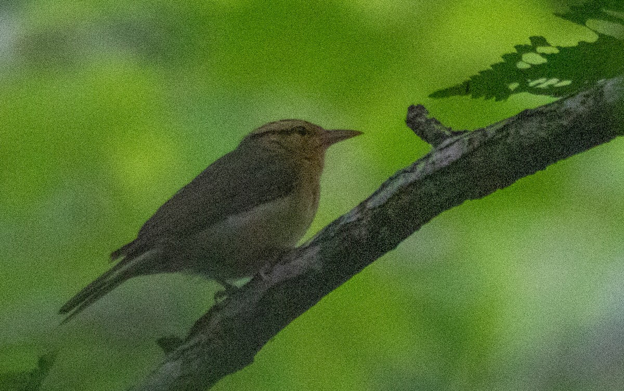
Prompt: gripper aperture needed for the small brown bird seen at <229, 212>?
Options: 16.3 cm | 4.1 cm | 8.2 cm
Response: 4.1 cm

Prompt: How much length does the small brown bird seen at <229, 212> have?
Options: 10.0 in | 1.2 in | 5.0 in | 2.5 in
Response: 5.0 in

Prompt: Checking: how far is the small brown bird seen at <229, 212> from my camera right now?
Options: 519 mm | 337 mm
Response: 337 mm

